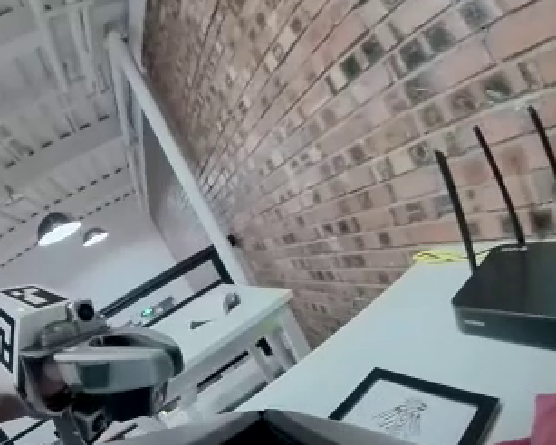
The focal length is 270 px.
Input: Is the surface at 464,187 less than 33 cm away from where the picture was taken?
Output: no
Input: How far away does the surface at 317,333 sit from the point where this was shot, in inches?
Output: The surface at 317,333 sits about 54.8 in away.
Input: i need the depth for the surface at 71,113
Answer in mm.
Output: The depth is 2414 mm.
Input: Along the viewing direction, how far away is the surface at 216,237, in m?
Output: Somewhere near 1.576 m.
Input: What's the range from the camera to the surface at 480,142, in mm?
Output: Approximately 360 mm.
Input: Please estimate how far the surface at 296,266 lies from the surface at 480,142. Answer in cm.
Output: My estimate is 99.4 cm.
